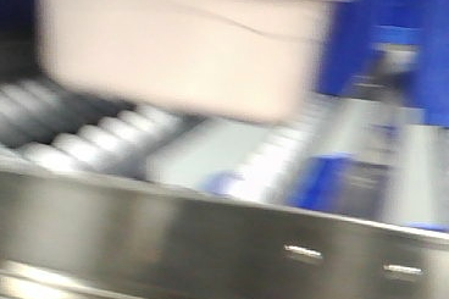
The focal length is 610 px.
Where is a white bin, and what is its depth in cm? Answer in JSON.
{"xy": [190, 31], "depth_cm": 58.2}
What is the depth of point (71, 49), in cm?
62.3
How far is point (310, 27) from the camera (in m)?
0.58
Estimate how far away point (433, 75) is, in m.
0.68
